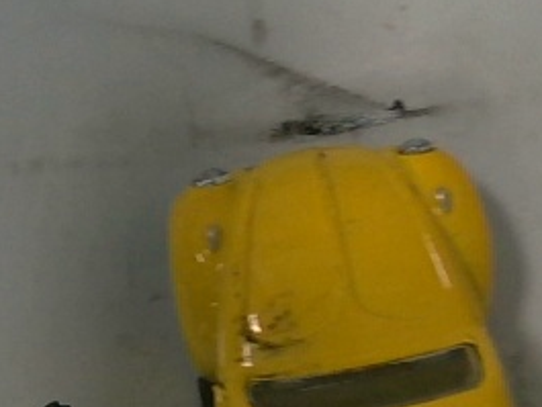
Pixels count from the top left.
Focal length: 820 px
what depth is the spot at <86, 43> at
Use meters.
~0.146 meters
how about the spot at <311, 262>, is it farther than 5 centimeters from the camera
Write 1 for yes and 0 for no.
1
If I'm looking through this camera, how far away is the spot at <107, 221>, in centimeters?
~13.8 centimeters
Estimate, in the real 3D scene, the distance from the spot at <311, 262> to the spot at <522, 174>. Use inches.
~2.4 inches
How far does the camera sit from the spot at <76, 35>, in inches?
~5.8 inches
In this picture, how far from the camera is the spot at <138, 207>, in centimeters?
~13.9 centimeters
